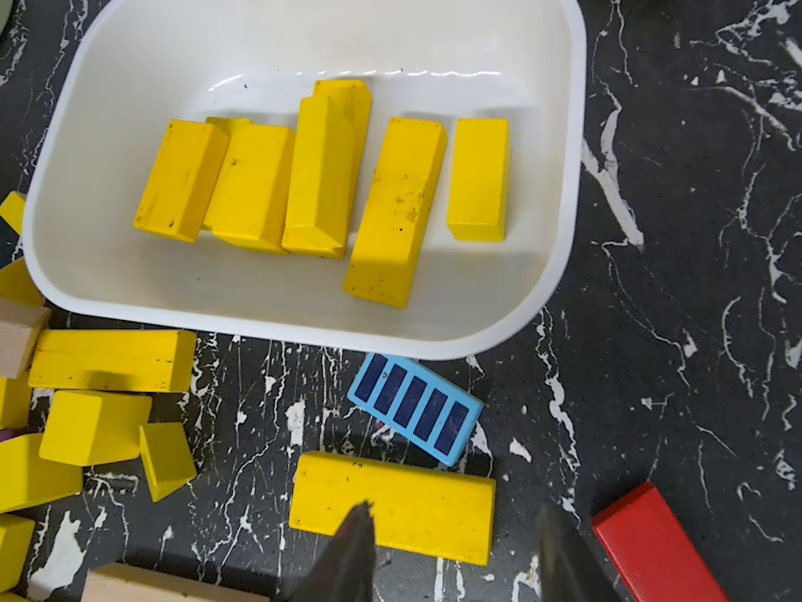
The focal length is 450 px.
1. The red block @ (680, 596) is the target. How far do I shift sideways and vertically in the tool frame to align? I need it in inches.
right: 3.3 in, down: 3.5 in
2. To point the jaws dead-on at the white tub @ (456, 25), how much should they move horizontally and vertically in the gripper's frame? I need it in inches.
left: 0.1 in, up: 3.5 in
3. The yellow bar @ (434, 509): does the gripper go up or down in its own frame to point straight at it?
down
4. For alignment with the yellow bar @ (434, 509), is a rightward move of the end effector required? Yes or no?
no
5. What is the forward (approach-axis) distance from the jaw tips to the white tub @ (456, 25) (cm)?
approximately 18.9 cm
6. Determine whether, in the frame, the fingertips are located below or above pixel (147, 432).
below
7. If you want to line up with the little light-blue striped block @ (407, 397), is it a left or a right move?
left
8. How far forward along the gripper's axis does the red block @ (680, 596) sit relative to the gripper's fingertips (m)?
approximately 0.038 m
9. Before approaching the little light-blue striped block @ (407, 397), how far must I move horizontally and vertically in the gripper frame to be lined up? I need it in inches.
left: 1.0 in, down: 2.1 in
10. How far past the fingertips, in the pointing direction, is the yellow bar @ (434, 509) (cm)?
approximately 6.7 cm
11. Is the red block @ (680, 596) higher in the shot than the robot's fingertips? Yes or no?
no
